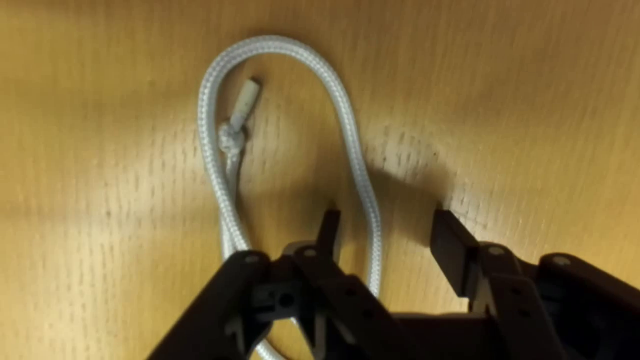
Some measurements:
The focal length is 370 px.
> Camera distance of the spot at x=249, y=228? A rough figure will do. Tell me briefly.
I'd say 166 mm.
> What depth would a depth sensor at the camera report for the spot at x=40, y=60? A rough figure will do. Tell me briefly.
The camera is 142 mm from the spot at x=40, y=60.
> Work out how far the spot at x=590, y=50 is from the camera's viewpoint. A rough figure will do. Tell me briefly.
I'd estimate 155 mm.
